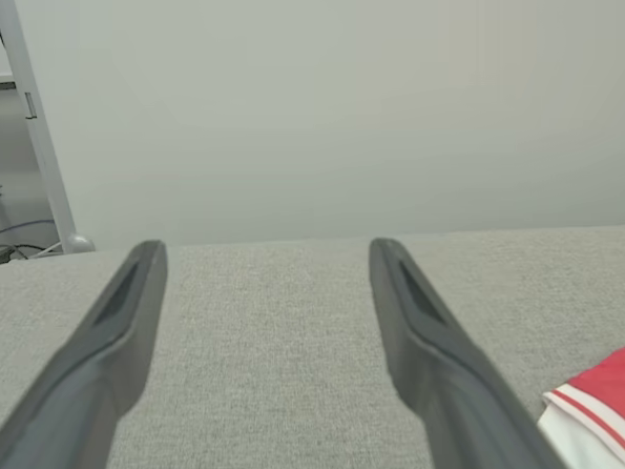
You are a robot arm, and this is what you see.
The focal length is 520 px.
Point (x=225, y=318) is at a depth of 35 cm.
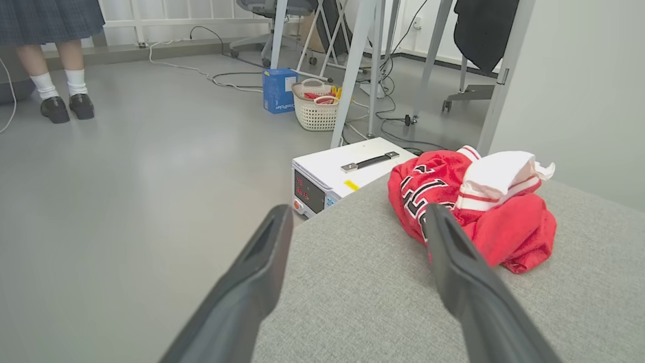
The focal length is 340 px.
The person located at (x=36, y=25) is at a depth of 120 cm.
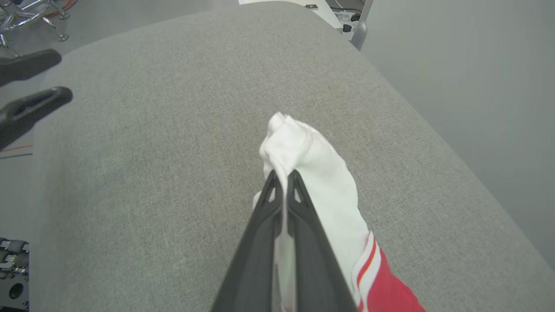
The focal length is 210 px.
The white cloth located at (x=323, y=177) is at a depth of 12 cm.
